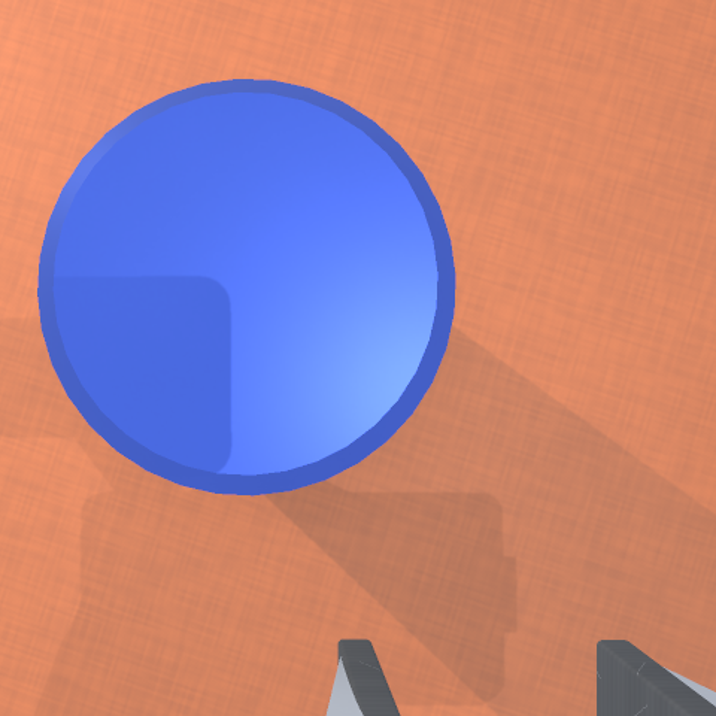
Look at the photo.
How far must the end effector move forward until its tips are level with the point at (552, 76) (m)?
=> 0.10 m
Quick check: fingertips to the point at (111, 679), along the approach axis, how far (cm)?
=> 10 cm
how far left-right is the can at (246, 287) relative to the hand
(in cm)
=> left 4 cm
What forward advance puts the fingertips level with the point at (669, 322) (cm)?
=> 10 cm
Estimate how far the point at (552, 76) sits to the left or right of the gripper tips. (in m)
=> right 0.05 m
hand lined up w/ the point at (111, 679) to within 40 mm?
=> no
